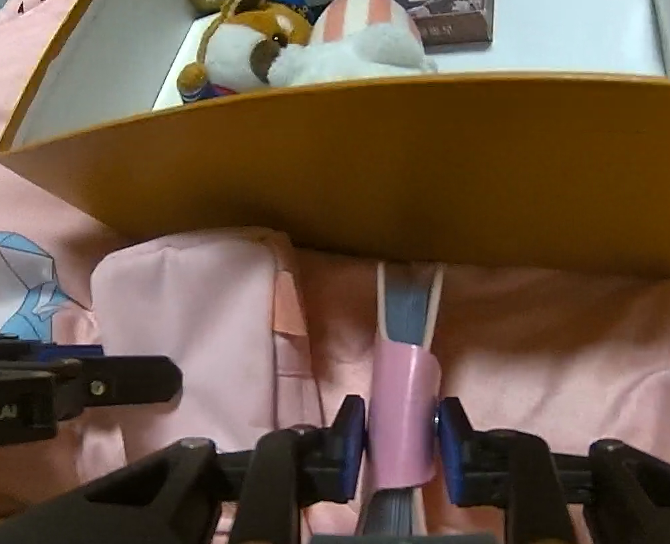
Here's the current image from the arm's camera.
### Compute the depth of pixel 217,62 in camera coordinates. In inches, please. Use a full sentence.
The distance between the lens and pixel 217,62 is 8 inches.

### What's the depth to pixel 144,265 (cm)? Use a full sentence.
From where the picture was taken, pixel 144,265 is about 19 centimetres away.

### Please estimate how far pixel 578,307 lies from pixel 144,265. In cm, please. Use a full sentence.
distance from pixel 578,307 to pixel 144,265 is roughly 17 centimetres

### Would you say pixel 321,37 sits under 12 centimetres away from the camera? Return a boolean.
false

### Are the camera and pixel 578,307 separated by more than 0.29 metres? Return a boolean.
false

